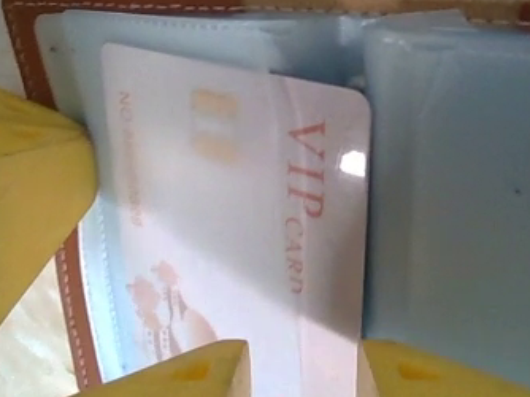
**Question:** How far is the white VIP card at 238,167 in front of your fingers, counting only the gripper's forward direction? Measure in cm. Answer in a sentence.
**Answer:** That'd be 2.1 cm.

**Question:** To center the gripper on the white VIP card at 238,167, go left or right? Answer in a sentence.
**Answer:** I'd say left.

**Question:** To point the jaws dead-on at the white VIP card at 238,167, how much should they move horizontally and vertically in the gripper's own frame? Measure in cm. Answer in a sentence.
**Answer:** You'd move 1.1 cm left and 2.3 cm up.

